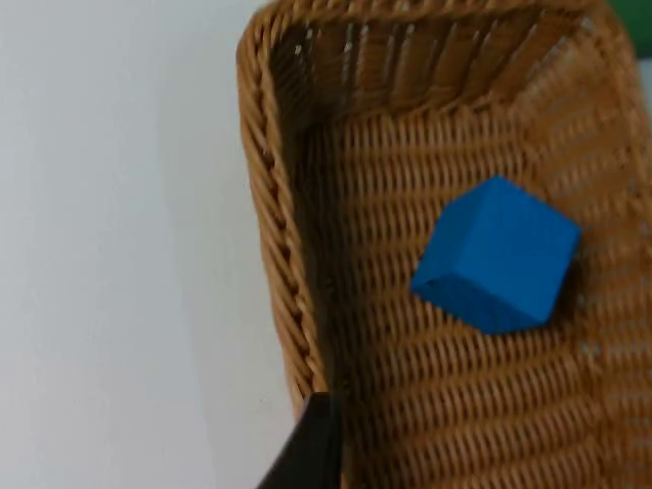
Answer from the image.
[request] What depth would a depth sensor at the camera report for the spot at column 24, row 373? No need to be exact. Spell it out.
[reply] twenty-eight centimetres
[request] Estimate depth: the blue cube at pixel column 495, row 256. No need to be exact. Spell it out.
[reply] twenty-eight centimetres
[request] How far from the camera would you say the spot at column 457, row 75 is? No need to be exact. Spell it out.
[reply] thirty-four centimetres
